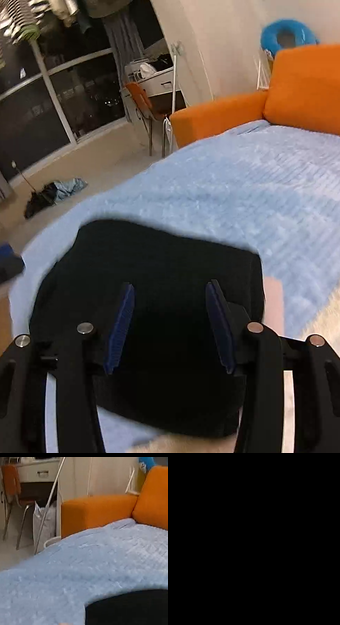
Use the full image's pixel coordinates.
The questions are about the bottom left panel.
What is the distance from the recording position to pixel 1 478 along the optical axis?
1.82 meters

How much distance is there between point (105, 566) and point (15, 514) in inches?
65.41

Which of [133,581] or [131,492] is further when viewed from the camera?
[131,492]

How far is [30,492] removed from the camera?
165.4 centimetres

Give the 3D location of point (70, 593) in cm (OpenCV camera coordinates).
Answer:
(-3.2, 11.7, 42.0)

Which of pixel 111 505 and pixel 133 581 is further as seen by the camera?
pixel 111 505

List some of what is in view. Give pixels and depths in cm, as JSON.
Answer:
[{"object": "light blue bedspread", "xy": [66, 577], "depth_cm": 47.1}]

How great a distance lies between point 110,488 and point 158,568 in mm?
853

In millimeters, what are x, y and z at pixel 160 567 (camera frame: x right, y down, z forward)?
(241, 79, 553)

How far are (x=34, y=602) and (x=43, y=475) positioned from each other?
49.98 inches

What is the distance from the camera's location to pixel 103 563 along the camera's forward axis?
0.54 m

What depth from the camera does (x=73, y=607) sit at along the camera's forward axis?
37.8cm

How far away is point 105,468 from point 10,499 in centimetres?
110.4

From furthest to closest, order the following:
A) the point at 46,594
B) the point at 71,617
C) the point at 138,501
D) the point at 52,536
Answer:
the point at 52,536, the point at 138,501, the point at 46,594, the point at 71,617

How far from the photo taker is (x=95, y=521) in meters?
0.80

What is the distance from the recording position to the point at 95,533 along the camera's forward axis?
2.396 feet

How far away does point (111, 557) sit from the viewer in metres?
0.58

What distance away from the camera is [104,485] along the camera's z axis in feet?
4.01
